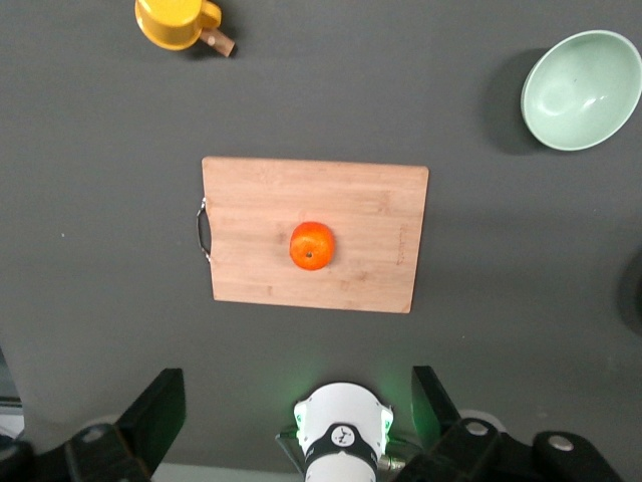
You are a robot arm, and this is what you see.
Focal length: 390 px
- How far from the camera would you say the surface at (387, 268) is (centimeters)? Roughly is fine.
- The surface at (387, 268) sits about 61 cm away.
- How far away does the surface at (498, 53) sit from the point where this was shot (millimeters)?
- Roughly 505 mm.
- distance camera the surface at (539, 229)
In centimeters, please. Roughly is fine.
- The camera is 59 cm from the surface at (539, 229).
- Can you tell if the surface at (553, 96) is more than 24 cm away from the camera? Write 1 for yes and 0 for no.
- 1
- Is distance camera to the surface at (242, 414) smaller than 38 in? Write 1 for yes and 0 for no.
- 1
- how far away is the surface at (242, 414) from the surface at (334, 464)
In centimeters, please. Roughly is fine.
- ~25 cm
